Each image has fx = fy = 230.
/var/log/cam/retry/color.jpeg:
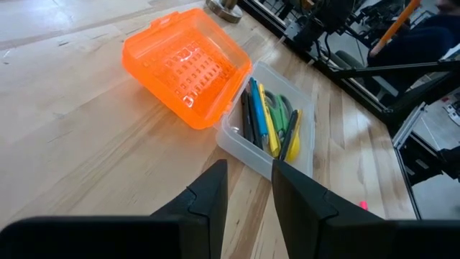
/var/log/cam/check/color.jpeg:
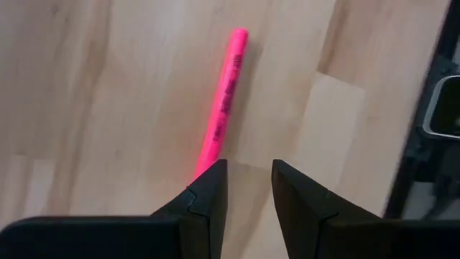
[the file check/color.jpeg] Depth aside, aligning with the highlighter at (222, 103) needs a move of 16 mm to the left and 25 mm up.
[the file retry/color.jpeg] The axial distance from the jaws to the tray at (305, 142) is 265 mm.
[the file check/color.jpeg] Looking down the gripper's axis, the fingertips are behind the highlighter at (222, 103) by 38 mm.
